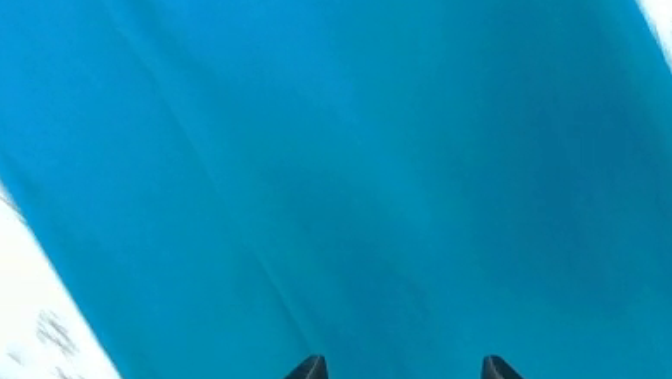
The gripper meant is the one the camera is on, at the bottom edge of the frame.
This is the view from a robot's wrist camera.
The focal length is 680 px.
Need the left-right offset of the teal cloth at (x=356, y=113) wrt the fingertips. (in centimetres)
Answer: Left by 1.4 cm.
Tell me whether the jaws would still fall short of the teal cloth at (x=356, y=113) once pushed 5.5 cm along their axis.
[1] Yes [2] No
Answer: 1
